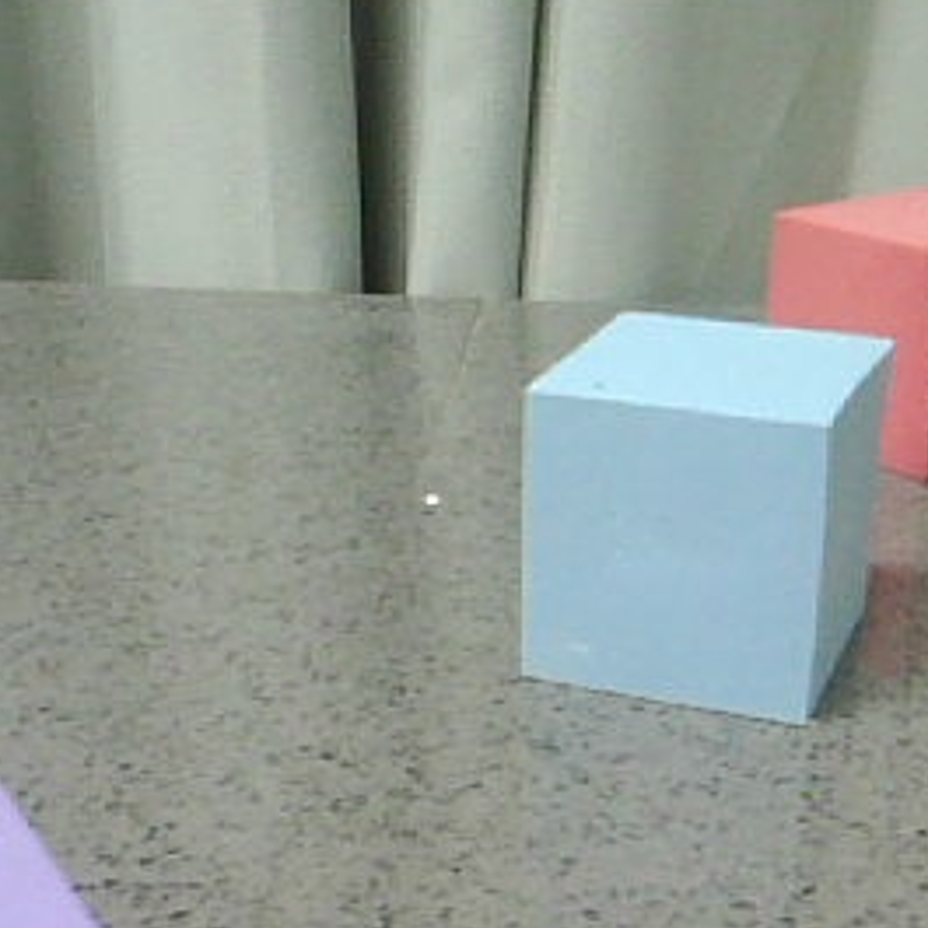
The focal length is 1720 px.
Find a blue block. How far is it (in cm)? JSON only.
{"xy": [695, 453], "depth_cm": 31.8}
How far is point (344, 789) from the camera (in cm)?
30.9
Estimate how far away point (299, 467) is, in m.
0.455
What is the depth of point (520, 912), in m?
0.275
